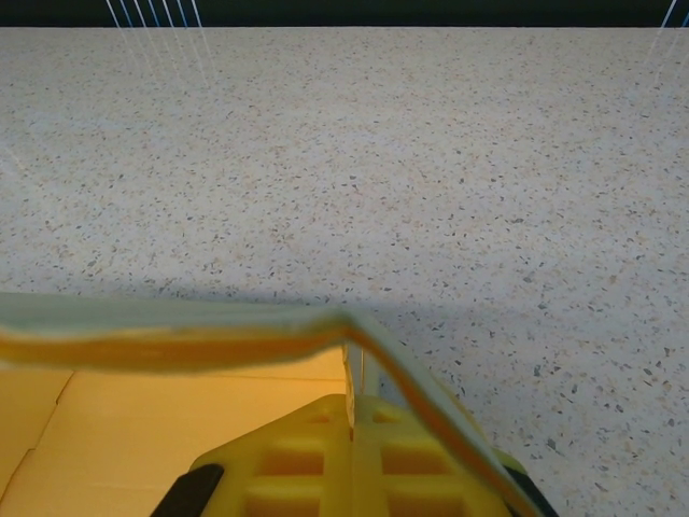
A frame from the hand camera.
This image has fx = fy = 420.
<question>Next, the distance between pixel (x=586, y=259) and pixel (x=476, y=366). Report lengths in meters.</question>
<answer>Around 0.094 meters, point to point.</answer>
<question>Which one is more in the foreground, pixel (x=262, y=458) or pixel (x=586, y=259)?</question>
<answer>Closer: pixel (x=262, y=458)</answer>
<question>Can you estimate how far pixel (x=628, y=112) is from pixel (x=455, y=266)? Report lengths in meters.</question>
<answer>Approximately 0.208 meters.</answer>
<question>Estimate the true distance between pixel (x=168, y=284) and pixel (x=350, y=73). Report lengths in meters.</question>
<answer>It's about 0.257 meters.</answer>
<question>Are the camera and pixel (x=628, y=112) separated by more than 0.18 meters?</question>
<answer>yes</answer>
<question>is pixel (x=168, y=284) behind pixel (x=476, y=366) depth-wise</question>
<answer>yes</answer>
